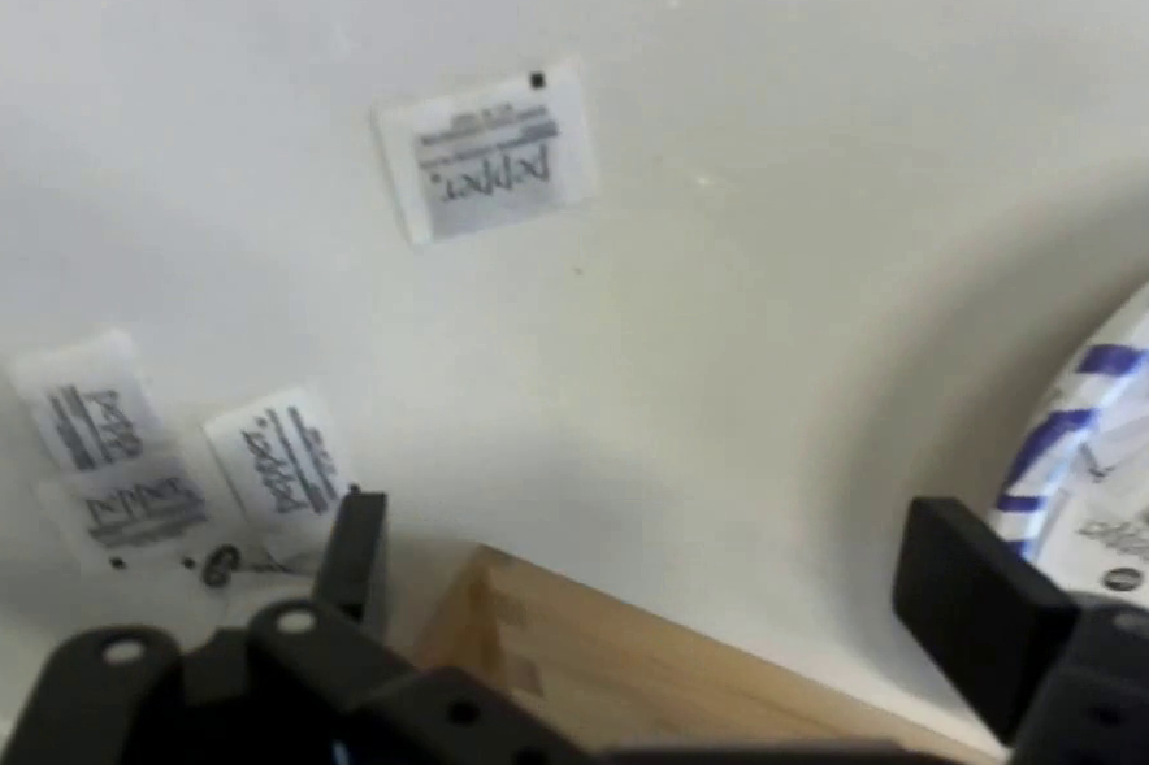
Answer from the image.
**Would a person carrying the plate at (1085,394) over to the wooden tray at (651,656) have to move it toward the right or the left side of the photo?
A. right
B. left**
B

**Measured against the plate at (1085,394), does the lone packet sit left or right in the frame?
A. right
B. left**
B

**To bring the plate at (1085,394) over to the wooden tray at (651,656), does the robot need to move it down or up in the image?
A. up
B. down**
B

